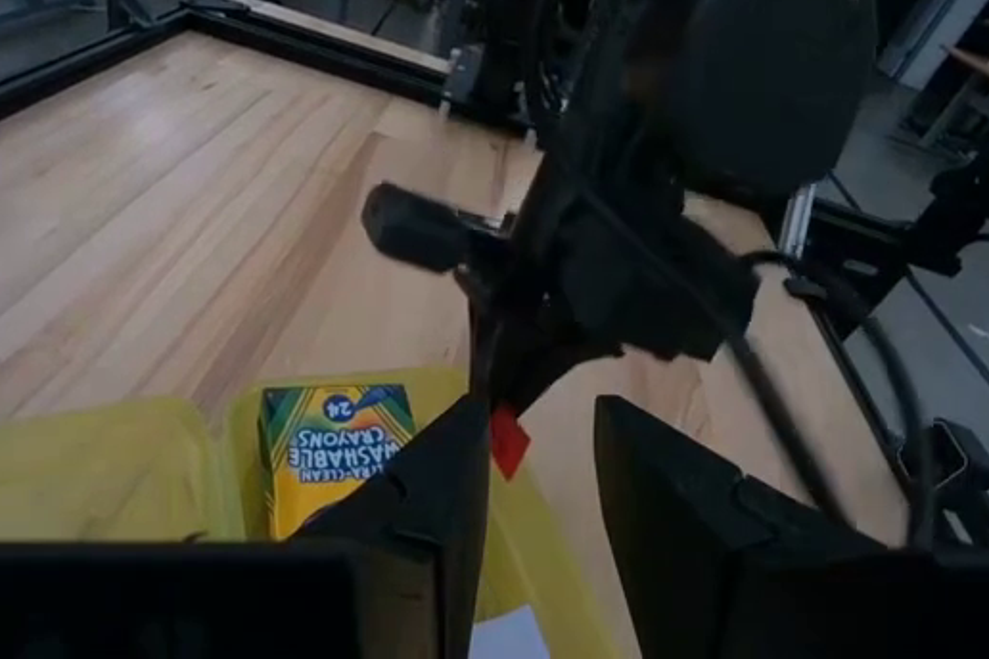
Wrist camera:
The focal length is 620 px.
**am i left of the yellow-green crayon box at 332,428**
No

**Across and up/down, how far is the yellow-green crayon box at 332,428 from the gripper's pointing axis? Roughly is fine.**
Move 3in left and 4in down.

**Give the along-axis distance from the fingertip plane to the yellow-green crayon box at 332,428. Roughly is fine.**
6in from the fingertips.

